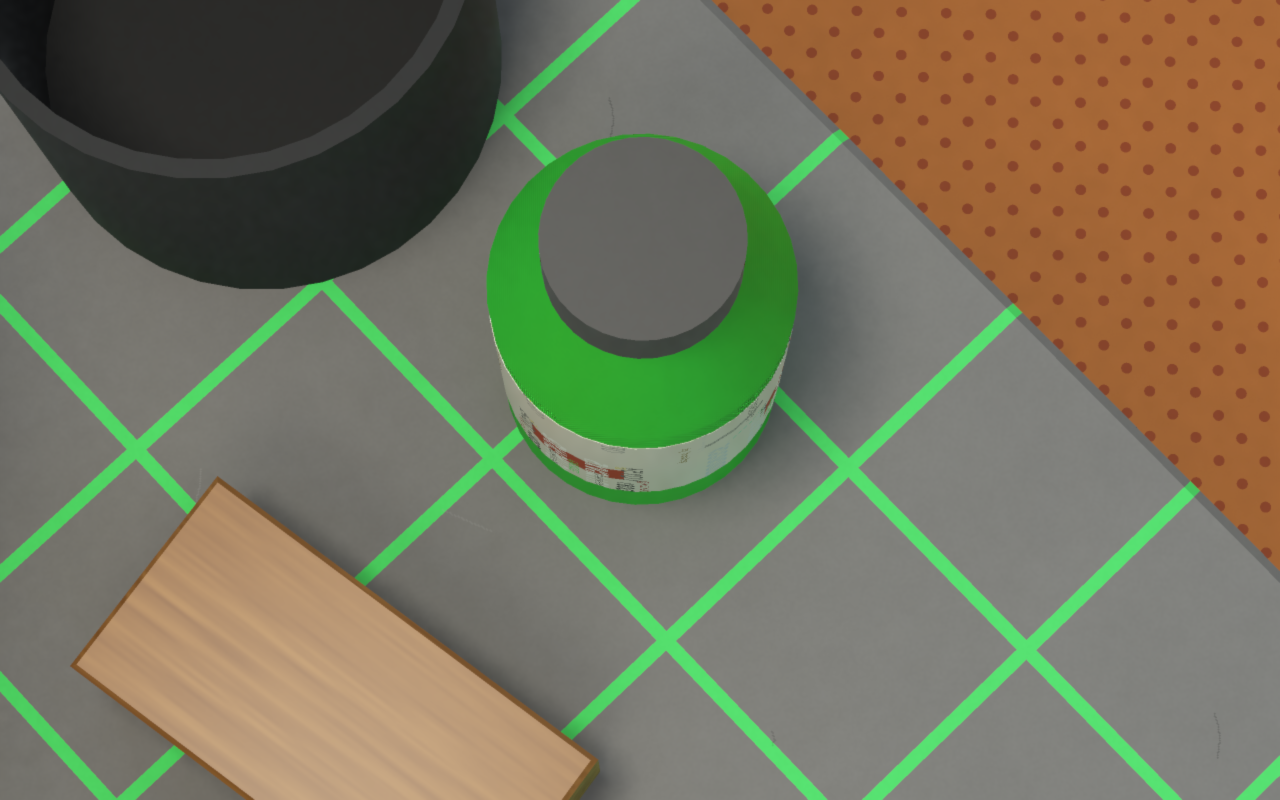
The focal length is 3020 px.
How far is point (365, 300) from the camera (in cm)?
52.8
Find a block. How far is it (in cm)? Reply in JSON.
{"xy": [311, 677], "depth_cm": 48.5}
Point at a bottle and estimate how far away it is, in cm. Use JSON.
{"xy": [641, 315], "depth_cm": 42.9}
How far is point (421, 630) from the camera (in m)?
0.487
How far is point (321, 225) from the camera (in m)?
0.494
